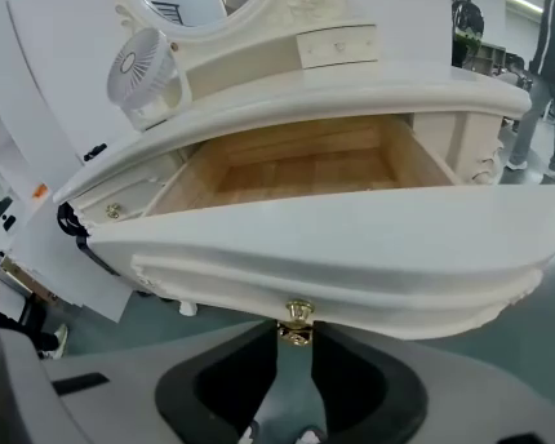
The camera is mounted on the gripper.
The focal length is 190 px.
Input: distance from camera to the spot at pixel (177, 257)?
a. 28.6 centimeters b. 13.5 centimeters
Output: b. 13.5 centimeters
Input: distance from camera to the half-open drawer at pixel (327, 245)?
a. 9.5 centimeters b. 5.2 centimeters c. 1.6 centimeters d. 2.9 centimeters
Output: a. 9.5 centimeters
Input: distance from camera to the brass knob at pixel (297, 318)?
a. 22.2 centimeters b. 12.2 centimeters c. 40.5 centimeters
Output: b. 12.2 centimeters
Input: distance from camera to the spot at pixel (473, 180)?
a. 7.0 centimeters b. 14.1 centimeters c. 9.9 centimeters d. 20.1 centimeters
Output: d. 20.1 centimeters
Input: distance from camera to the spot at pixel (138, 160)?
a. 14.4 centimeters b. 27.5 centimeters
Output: b. 27.5 centimeters
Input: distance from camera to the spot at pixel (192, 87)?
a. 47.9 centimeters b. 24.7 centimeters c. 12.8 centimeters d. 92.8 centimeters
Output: a. 47.9 centimeters
